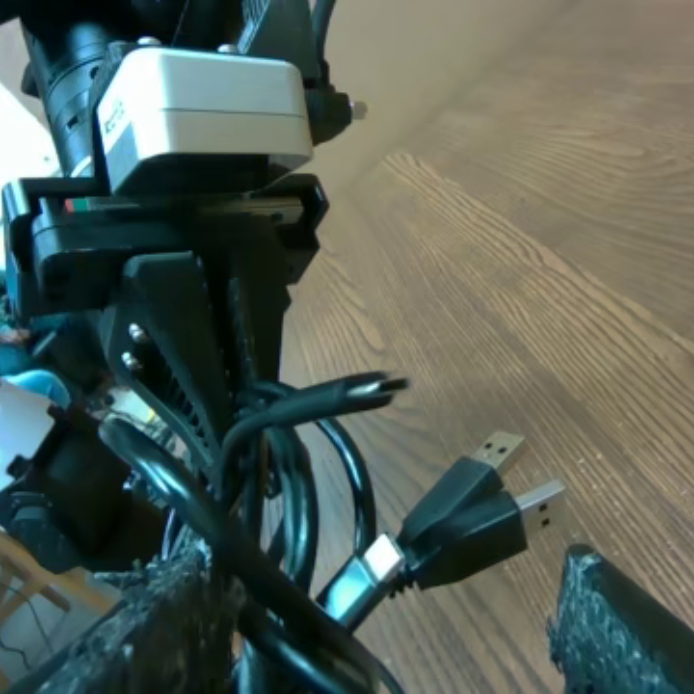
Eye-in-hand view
Query: If I wanted my jaws lined up with the black USB plug at pixel (482,533), how far would I slide sideways? Use a full sentence.
Result: In the left-right direction, the black USB plug at pixel (482,533) is displaced from the claw by 1.8 cm right.
Query: Along the tool's pointing axis, how far past the tip is the black USB plug at pixel (482,533)? Use a full sentence.
Result: For the fingertips to be even with the black USB plug at pixel (482,533), the arm must advance 4.3 cm.
